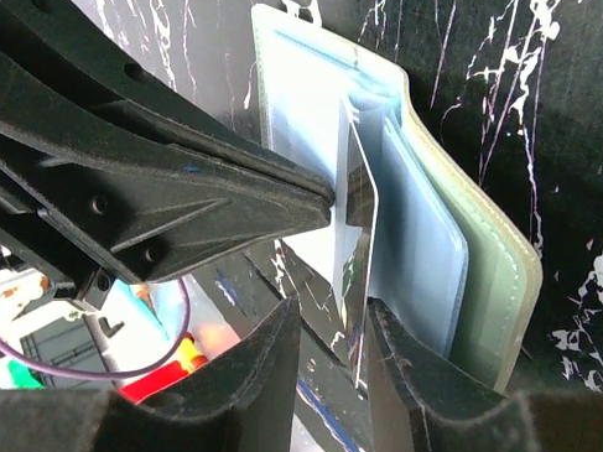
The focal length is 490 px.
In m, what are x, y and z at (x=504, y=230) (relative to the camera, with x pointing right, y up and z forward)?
(0.043, -0.001, 0.100)

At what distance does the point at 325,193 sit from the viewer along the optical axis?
17.5cm

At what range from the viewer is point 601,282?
0.110m

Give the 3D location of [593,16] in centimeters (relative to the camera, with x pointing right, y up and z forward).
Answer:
(5.6, 4.1, 9.1)

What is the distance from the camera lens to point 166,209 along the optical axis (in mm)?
177

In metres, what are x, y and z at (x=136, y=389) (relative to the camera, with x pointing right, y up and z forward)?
(-0.224, -0.223, 0.667)

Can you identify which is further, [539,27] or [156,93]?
[156,93]

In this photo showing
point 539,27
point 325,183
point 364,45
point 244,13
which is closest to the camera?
point 539,27

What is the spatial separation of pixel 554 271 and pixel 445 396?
2.57 inches

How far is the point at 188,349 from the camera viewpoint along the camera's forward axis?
679 millimetres

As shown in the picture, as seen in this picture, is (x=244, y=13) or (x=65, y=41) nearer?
(x=65, y=41)

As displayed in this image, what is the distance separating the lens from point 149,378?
0.678m

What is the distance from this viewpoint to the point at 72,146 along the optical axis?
5.78 inches

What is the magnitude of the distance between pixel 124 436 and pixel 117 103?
0.149 metres

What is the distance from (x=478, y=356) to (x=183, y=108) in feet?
0.408

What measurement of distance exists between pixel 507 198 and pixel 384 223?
0.133ft

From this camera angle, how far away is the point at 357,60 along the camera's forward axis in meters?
0.153

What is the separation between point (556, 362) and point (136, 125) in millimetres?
153

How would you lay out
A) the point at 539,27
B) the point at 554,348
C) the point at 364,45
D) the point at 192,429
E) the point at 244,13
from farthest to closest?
1. the point at 244,13
2. the point at 364,45
3. the point at 554,348
4. the point at 539,27
5. the point at 192,429

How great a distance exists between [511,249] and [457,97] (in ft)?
0.159

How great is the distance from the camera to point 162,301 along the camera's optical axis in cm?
85.8

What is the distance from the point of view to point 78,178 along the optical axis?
0.168 metres

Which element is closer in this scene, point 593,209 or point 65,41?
point 593,209
